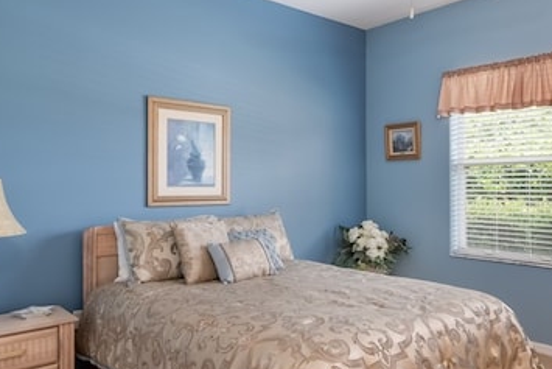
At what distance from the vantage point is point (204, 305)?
238 centimetres

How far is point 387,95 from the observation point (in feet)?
15.2

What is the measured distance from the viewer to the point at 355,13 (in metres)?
4.36

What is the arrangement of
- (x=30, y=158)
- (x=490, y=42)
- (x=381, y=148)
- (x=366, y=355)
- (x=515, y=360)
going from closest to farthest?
(x=366, y=355)
(x=515, y=360)
(x=30, y=158)
(x=490, y=42)
(x=381, y=148)

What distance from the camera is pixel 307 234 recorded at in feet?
14.4

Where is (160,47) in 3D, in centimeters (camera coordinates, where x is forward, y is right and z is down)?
(354, -81, -98)

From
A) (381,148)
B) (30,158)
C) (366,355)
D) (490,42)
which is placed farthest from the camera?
(381,148)

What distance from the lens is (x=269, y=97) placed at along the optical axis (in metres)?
4.14

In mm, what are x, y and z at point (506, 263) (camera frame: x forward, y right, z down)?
(3702, 1846, 634)

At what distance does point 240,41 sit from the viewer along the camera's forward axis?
12.9 ft

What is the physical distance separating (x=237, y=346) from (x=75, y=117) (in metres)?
2.01

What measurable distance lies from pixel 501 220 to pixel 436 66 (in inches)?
57.6

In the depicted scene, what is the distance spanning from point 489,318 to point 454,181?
204cm

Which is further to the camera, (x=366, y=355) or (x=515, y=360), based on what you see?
(x=515, y=360)

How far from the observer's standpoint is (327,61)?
454 cm

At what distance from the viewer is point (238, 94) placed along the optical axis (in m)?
3.94

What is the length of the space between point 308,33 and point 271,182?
4.69 feet

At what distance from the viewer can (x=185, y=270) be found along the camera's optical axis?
2963 millimetres

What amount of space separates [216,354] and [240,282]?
945 mm

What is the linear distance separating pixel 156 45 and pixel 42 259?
1.60 meters

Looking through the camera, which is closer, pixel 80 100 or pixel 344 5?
pixel 80 100

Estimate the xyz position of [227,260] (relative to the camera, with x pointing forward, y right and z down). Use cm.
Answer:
(295, -28, 45)
